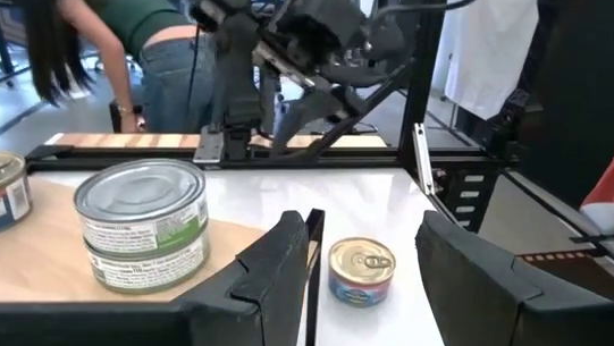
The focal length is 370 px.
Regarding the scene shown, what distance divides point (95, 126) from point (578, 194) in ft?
10.830

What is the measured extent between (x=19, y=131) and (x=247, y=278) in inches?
124.44

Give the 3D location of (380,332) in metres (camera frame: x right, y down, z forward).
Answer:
(0.086, 0.185, 0.424)

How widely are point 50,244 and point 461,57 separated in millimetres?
3309

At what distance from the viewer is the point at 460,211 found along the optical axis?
0.869 metres

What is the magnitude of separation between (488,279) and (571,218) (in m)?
2.685

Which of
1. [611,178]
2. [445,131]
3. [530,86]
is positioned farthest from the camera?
[445,131]

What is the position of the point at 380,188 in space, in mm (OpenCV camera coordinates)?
(146, 31, 718)

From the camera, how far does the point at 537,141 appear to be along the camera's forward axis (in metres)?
2.472

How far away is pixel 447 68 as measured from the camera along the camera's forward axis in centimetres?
329.4

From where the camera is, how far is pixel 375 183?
740mm

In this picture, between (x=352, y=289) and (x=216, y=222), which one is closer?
(x=216, y=222)

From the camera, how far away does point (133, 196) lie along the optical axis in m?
0.262

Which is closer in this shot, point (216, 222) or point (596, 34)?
point (216, 222)

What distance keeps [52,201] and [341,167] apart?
52.7 cm

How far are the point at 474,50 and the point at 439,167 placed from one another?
98.89 inches

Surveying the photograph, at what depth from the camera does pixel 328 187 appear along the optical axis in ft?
2.324

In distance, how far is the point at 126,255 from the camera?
249mm

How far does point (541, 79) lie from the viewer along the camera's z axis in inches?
31.44

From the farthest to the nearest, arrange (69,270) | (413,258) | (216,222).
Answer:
(413,258) > (216,222) > (69,270)

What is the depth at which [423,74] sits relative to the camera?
2.326 ft

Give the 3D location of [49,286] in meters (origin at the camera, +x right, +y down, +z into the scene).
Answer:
(-0.180, 0.079, 0.266)

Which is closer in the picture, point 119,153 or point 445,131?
point 119,153
